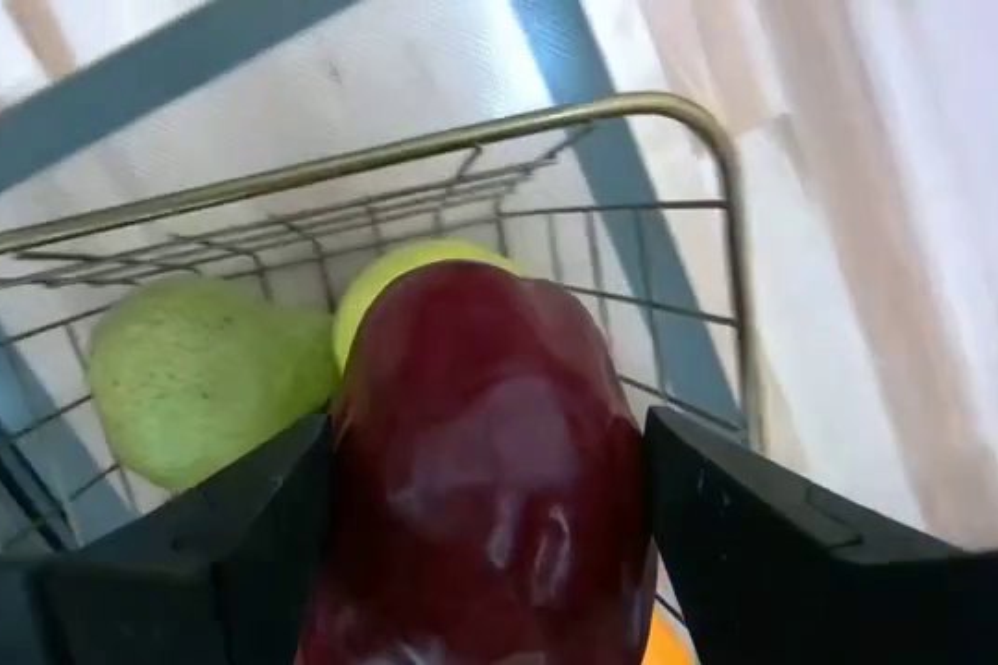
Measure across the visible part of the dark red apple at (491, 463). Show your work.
True size ≈ 5.0 cm
Endpoints: (335, 463), (642, 463)
Size in pixels = 642 - 335 = 307 px
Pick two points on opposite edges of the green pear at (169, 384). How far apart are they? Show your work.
True size ≈ 7.3 cm
Endpoints: (103, 426), (291, 308)
Size in pixels = sqrt((291 - 103)^2 + (426 - 308)^2) = 222 px
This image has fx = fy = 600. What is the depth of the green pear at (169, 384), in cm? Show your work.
Distance from the camera = focal length * true size / size in pixels = 600 * 7.3 / 222 = 19.7 cm
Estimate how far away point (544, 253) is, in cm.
26.1
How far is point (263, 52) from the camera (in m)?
0.24
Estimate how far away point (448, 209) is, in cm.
25.4
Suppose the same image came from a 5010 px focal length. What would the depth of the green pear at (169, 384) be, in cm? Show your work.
Distance from the camera = focal length * true size / size in pixels = 5010 * 7.3 / 222 = 164.7 cm
